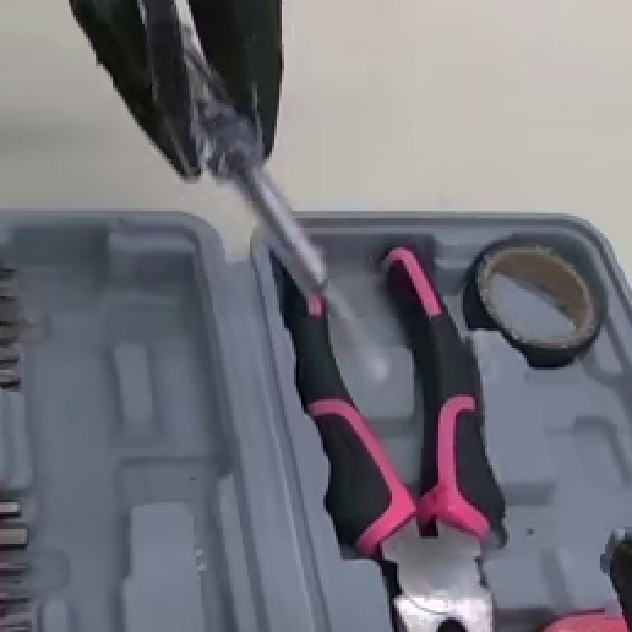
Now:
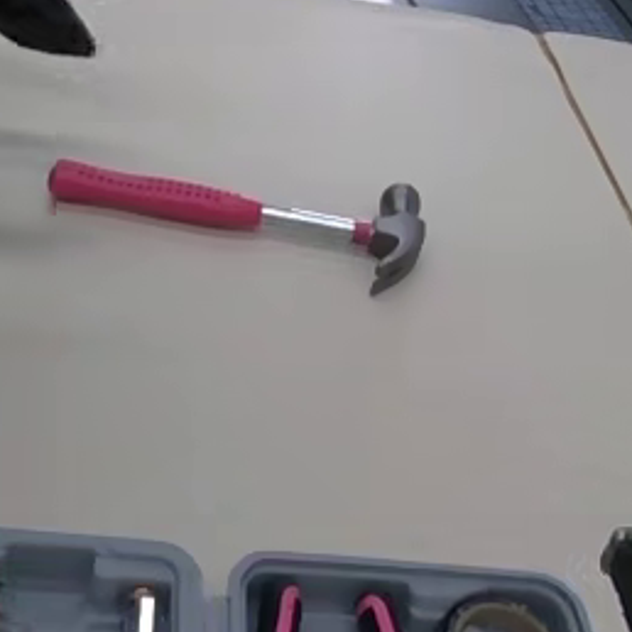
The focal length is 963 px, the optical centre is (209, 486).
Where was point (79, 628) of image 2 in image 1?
[102, 306]
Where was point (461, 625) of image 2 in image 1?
[489, 272]
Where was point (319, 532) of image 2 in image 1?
[331, 198]
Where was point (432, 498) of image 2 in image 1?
[441, 155]
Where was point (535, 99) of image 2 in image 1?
out of view
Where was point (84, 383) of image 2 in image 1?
[56, 63]
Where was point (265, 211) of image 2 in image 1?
out of view
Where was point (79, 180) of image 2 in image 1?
out of view
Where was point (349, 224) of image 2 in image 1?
out of view
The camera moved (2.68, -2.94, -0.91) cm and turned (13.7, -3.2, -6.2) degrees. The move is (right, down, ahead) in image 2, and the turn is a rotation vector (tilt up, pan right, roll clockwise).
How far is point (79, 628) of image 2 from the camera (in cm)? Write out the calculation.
In image 1: (102, 306)
Lens distortion: small
Without the rotation = (102, 306) rotated by (-13.7, 3.2, 6.2) degrees = (165, 531)
Parallax in y = 531 - 628 = -97 px
Pixels from centre = 531 - 486 = 45 px
Depth = (focal length * move down - pixels from centre * move ahead) / parallax = (963 * (-2.94) - 45 * (-0.91)) / (-97) = (-2831.22 - (-40.95)) / (-97) = -2790.27 / (-97) = 28.8 cm
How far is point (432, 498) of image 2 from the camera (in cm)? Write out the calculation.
In image 1: (441, 155)
Lens distortion: small
Without the rotation = (441, 155) rotated by (-13.7, 3.2, 6.2) degrees = (508, 422)
Parallax in x = 508 - 432 = 76 px
Pixels from centre = 508 - 209 = 299 px
Depth = (focal length * move right - pixels from centre * move ahead) / parallax = (963 * 2.68 - 299 * (-0.91)) / 76 = (2580.84 - (-272.09)) / 76 = 2852.93 / 76 = 37.5 cm
